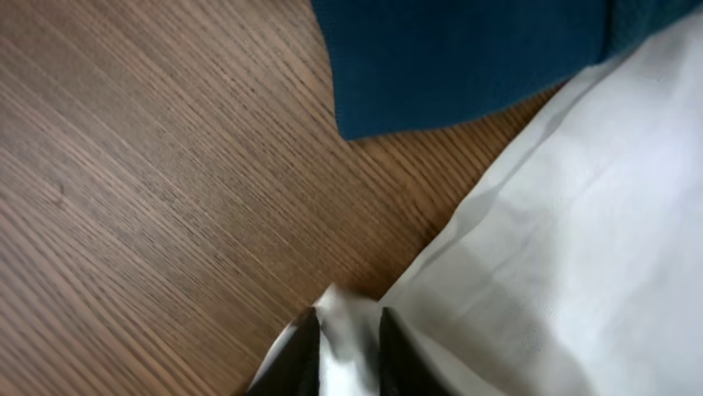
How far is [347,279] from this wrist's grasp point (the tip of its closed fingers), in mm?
55

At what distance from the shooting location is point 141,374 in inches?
6.50

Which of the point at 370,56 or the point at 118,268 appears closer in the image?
the point at 370,56

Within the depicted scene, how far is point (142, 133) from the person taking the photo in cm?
14.2

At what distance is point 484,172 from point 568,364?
0.304 ft

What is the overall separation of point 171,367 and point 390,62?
0.533 ft

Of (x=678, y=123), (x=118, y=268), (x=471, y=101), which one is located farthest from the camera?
(x=118, y=268)

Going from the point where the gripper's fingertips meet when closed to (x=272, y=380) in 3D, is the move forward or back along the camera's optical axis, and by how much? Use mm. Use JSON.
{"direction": "back", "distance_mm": 36}

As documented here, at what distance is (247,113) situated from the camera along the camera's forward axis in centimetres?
13.9

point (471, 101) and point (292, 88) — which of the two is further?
point (292, 88)

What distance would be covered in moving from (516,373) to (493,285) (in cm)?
4.4

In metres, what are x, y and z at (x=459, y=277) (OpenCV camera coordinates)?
(0.044, 0.033, 0.147)

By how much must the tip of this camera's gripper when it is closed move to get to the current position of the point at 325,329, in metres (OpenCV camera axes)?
(-0.009, 0.018, 0.045)

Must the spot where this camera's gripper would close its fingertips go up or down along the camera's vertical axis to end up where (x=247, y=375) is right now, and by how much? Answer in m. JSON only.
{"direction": "down", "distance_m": 0.047}

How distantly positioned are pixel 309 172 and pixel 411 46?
61mm

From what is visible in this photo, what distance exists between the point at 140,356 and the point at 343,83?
15.3 centimetres

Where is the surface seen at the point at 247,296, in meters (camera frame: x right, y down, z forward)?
(-0.045, 0.042, 0.154)

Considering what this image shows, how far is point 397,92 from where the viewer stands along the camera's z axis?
11.1 centimetres

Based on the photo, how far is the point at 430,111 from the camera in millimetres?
108

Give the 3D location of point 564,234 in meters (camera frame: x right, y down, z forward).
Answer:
(0.085, 0.014, 0.142)

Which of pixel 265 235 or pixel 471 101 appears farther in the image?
pixel 265 235

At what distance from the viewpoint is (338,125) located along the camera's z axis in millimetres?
123

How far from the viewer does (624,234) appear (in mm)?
141

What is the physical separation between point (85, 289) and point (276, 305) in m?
0.087

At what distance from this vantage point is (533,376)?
0.507 ft

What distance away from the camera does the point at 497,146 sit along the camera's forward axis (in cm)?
13.7

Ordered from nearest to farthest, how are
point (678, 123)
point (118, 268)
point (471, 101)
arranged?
1. point (471, 101)
2. point (678, 123)
3. point (118, 268)
